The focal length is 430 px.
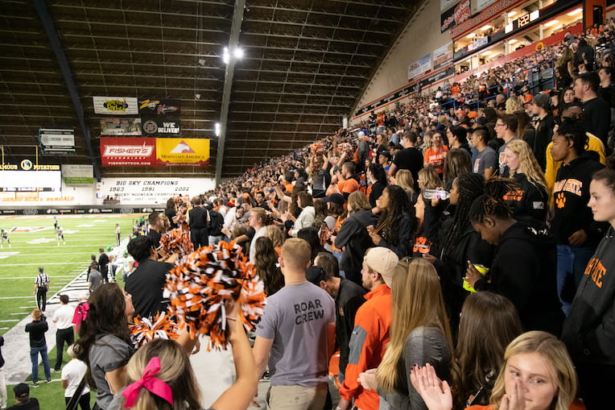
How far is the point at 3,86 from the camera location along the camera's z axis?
27.1m

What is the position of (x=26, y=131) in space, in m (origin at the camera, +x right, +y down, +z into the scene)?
(-20.34, -5.31, 30.79)

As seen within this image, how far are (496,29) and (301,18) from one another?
10738 mm

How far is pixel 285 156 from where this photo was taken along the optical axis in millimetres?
29245

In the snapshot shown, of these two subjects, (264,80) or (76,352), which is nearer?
(76,352)

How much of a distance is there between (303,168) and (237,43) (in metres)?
13.8

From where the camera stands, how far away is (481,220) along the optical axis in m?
2.52

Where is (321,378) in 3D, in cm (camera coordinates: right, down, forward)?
(9, 109, 270)

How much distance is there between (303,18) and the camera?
82.5 feet

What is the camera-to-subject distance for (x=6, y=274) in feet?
52.0

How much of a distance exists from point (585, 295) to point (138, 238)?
11.8 ft

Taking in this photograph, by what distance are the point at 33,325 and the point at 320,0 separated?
73.3 ft

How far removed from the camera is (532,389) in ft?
4.46

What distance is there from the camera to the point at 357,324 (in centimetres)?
239

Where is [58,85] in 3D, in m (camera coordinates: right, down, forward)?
(-15.84, -7.57, 27.01)

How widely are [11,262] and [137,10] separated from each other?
1442 cm

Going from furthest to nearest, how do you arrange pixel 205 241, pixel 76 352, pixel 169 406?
pixel 205 241 > pixel 76 352 > pixel 169 406

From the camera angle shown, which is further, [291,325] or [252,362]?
[291,325]

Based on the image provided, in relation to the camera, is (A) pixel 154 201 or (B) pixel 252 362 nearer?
(B) pixel 252 362

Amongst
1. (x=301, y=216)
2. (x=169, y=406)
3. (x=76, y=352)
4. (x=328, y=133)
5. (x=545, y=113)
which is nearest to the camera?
(x=169, y=406)

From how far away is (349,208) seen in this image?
444 cm

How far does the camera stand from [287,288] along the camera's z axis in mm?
2701

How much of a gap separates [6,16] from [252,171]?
16477mm
